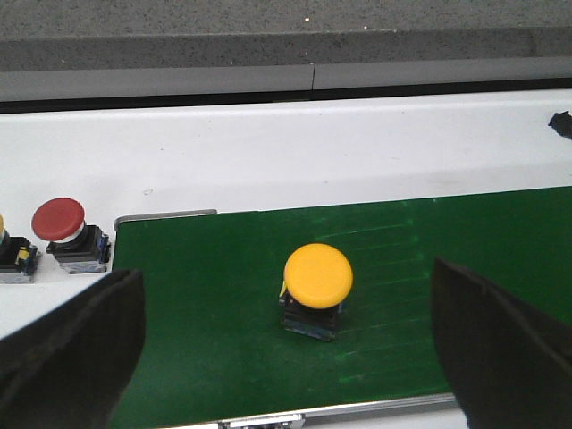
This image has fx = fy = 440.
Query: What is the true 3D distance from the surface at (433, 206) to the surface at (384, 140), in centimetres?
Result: 14.6 centimetres
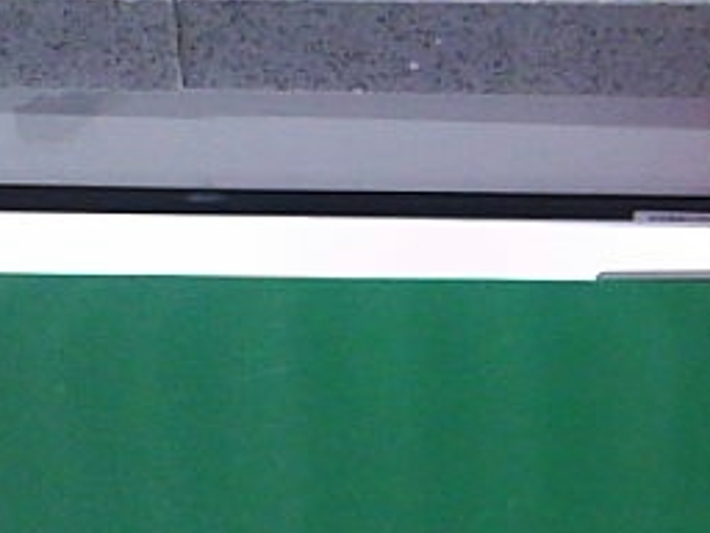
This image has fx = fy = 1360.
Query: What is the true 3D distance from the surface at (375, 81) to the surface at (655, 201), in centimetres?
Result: 12.9 centimetres
